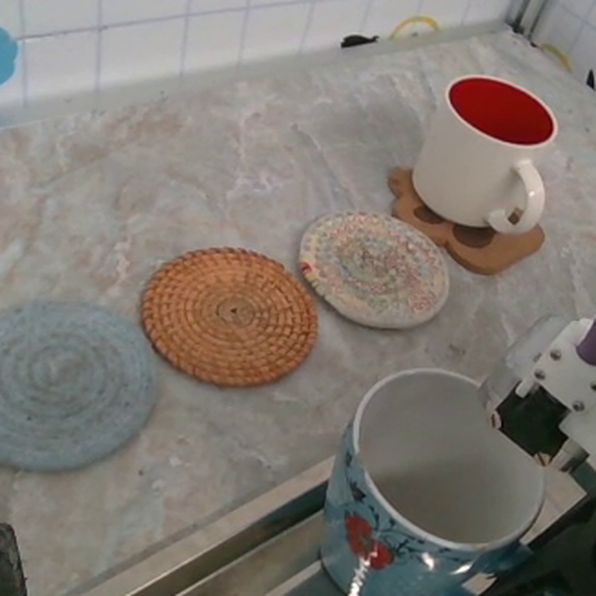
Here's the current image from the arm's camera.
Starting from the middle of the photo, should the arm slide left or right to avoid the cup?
left
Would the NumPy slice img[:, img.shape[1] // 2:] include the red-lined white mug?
yes
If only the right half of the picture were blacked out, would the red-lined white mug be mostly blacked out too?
yes
